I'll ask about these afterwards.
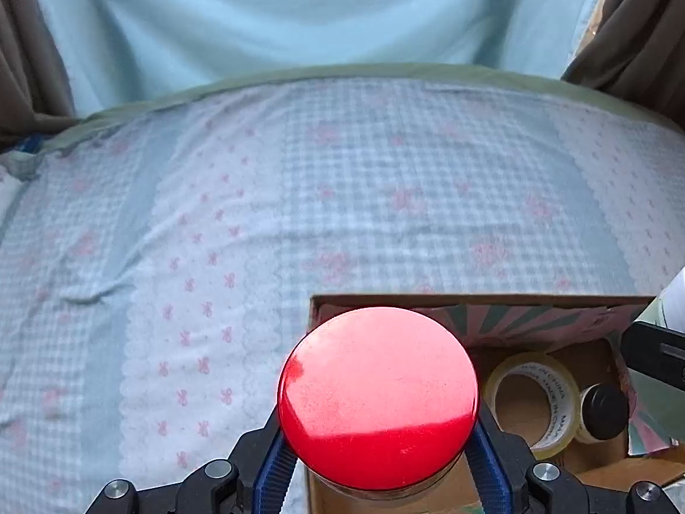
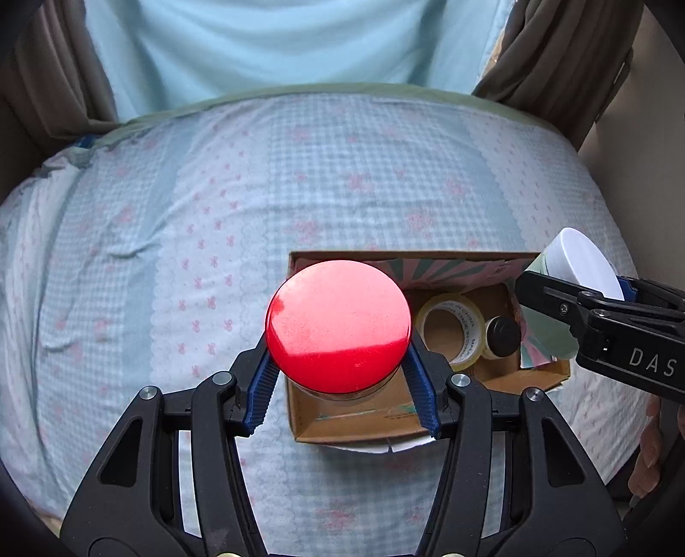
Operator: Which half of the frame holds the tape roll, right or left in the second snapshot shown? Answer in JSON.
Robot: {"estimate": "right"}
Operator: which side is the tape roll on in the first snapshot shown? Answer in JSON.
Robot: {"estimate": "right"}
